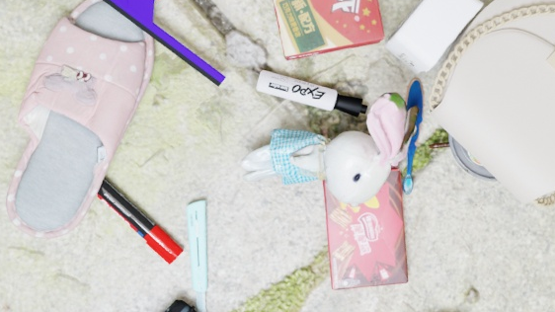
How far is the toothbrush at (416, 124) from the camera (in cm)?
104.5
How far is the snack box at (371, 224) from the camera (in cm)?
103.9
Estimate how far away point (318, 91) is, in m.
1.010
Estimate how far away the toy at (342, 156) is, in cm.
97.8
